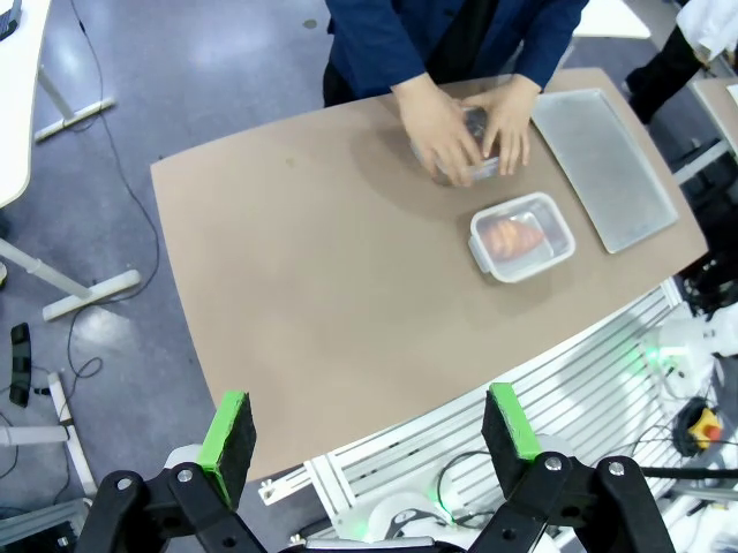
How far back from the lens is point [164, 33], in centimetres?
186.0 cm.
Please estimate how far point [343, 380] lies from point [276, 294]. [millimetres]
177 mm.
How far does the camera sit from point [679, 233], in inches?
33.1 in.
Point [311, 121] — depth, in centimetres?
77.2 cm.
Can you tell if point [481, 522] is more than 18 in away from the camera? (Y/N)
Y.
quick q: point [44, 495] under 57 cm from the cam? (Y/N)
N.
